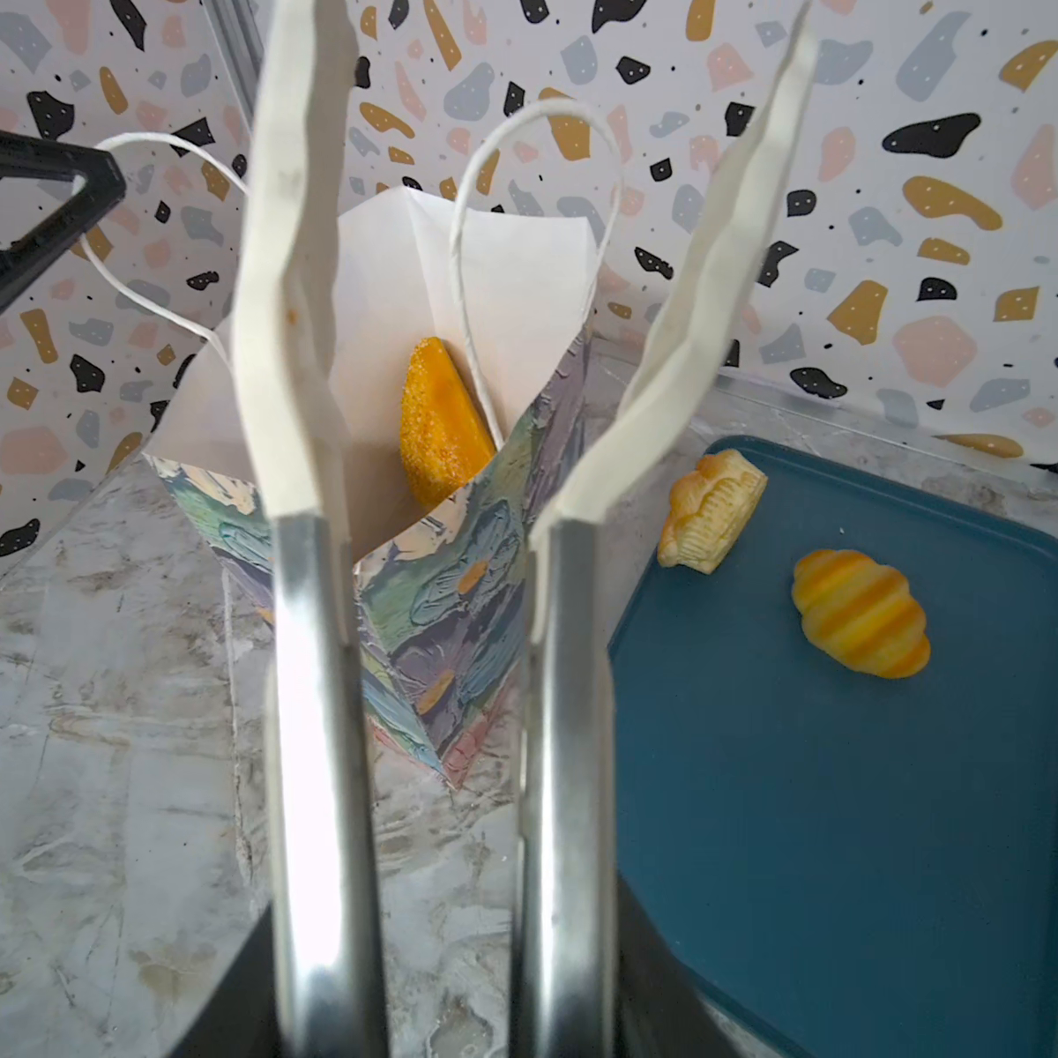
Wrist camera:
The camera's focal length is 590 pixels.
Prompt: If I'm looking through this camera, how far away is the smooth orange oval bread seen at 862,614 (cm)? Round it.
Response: 38 cm

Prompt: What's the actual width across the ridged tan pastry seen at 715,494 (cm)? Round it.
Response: 5 cm

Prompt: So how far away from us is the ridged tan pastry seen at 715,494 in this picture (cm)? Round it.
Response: 41 cm

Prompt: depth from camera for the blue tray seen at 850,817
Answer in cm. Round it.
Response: 36 cm

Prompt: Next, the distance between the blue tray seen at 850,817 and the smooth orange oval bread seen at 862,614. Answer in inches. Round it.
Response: 5 in

